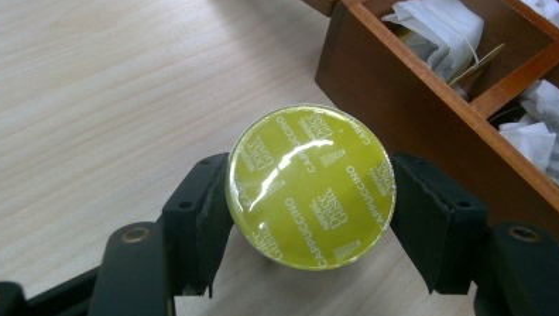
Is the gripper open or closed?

The gripper is partly open, with a finger on either side of the round item.

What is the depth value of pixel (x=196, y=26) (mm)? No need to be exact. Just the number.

174

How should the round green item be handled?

Gently, by its sides, without piercing the lid

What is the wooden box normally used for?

It is normally used to store and sort small items in its compartments.

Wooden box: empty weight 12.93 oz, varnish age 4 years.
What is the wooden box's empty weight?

The wooden box's empty weight is 12.93 oz.

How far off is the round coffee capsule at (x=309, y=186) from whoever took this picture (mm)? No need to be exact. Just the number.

85

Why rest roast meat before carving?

To help it keep its juices

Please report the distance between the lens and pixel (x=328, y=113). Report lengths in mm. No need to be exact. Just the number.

91

